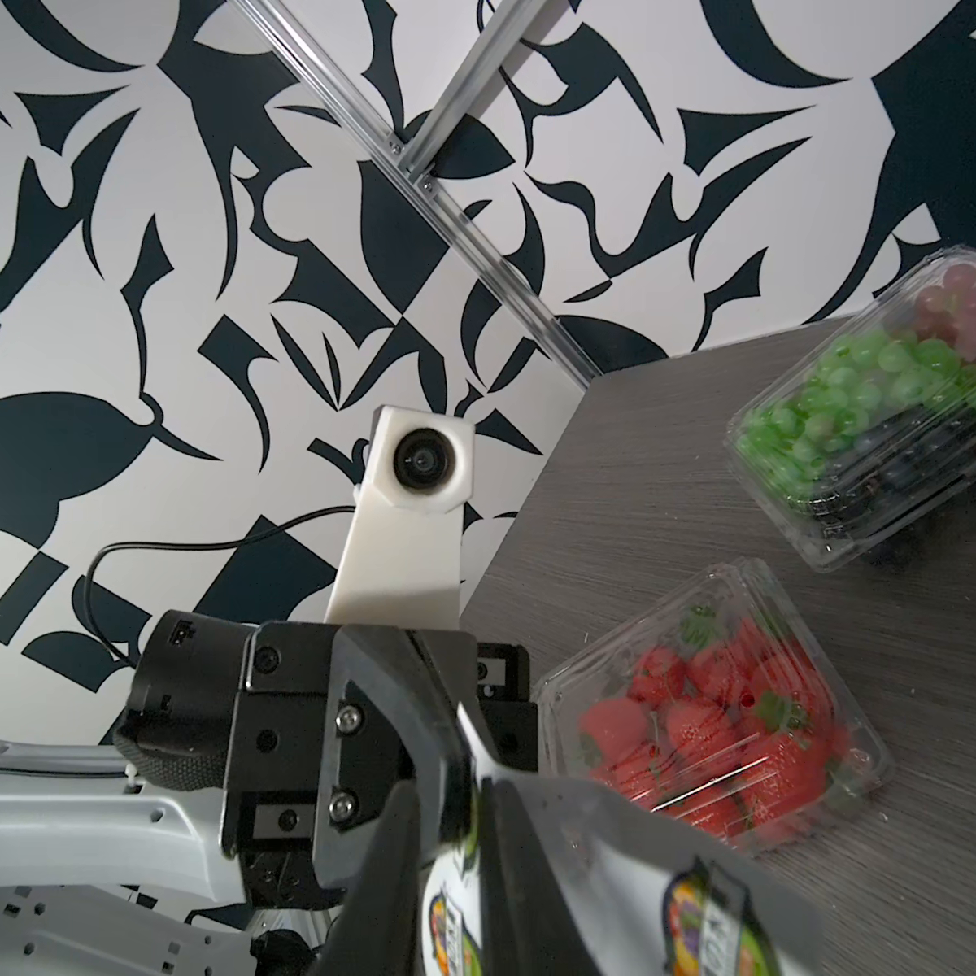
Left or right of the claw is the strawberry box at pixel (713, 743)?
Right!

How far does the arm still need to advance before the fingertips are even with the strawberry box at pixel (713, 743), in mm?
About 171 mm along the axis.

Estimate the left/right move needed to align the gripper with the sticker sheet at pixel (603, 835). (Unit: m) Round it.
Close to 0.02 m right.

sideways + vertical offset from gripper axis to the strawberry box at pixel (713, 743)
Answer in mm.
Move 151 mm right and 185 mm down.

